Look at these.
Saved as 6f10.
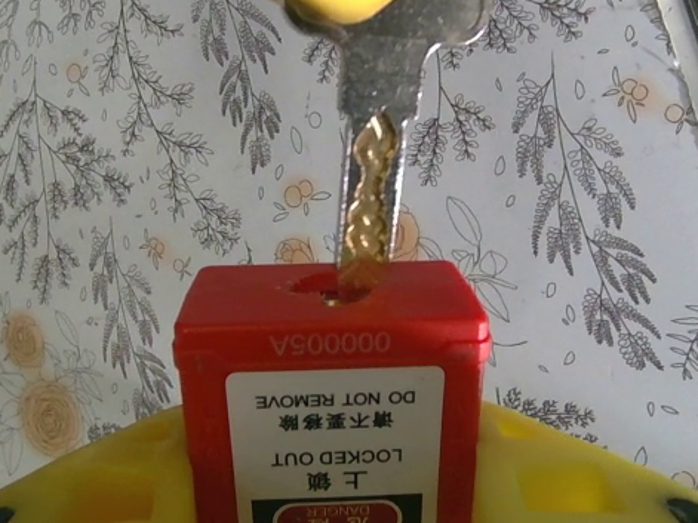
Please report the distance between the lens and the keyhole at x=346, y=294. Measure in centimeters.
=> Its depth is about 7.4 cm.
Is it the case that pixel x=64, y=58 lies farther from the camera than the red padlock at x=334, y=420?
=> Yes
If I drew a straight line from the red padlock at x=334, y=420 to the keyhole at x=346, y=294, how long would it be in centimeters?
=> ~1.5 cm
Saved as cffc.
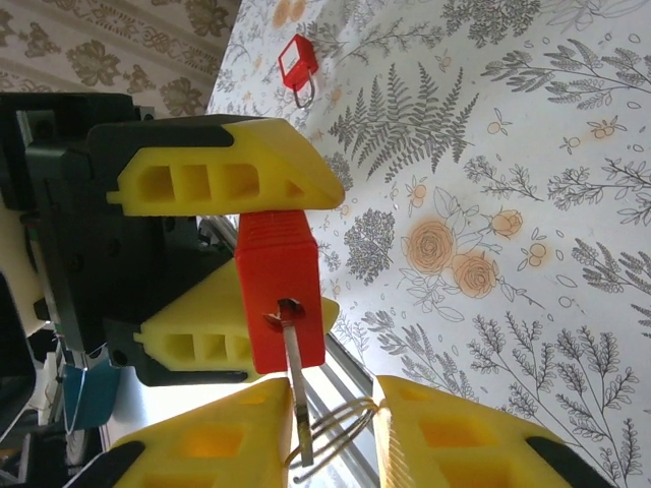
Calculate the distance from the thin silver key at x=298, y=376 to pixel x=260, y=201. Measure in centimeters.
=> Straight line: 5.2 cm.
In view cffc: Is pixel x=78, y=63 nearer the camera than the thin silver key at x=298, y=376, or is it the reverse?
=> The thin silver key at x=298, y=376, by the look of it.
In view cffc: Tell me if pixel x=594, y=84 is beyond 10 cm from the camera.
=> Yes
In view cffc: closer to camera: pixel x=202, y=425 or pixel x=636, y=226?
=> Should be pixel x=202, y=425.
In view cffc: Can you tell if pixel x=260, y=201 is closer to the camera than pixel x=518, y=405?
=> Yes
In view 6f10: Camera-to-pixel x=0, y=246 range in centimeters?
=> I'd estimate 29.2 cm.
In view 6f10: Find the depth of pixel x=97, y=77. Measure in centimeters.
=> The camera is 26.4 cm from pixel x=97, y=77.
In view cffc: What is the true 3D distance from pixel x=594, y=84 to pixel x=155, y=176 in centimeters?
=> Best guess: 23.5 cm.
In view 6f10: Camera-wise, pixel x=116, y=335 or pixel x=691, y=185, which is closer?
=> Going with pixel x=691, y=185.
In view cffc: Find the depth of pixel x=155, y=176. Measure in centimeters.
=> Pixel x=155, y=176 sits about 11.4 cm away.
